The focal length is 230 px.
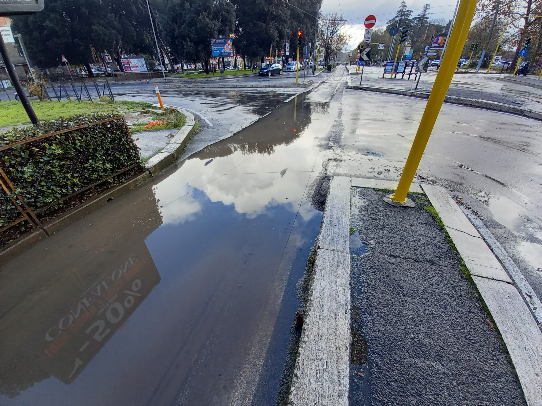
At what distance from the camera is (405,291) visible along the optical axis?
2162mm

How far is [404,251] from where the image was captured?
8.57 feet

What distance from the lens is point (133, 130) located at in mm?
7371

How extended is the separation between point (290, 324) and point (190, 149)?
18.4ft

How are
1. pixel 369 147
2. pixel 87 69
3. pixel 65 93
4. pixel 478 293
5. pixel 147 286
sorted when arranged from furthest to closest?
pixel 87 69
pixel 65 93
pixel 369 147
pixel 147 286
pixel 478 293

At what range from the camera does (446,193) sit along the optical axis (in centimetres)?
375

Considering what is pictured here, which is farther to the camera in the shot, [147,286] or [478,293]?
[147,286]

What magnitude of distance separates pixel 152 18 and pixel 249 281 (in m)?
46.7

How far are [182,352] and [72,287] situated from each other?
5.30 feet

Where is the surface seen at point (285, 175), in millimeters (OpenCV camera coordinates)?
(302, -589, 4898)

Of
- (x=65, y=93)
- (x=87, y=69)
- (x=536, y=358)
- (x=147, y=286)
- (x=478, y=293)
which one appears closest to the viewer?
(x=536, y=358)

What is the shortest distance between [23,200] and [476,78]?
3424 cm

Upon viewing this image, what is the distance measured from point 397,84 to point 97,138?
21.6m

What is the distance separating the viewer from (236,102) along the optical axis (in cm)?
1320

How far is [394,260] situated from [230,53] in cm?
3376

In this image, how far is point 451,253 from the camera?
2.57m

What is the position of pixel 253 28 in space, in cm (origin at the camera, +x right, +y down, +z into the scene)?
(-269, -2625, 3478)

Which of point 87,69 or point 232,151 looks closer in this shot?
point 232,151

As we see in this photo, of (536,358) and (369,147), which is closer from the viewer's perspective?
(536,358)

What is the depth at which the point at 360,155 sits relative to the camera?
5.70 metres

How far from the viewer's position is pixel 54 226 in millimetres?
3342

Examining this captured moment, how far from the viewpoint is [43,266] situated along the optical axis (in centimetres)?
284

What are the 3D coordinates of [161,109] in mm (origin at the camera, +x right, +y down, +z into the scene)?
(-4998, -4238, 10523)
